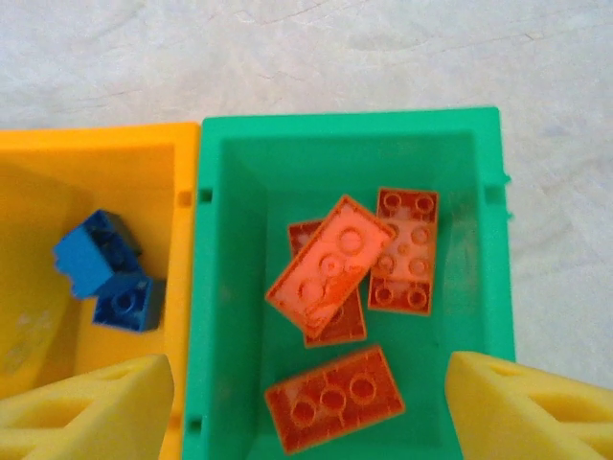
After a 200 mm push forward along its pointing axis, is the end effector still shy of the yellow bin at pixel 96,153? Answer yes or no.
No
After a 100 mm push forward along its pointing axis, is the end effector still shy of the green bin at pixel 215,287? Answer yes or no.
No
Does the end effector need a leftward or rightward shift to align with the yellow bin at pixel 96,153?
Left, no doubt.
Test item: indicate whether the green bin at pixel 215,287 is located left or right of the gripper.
Confirmed: left.
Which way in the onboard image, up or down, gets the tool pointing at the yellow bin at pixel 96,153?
Camera frame says up.
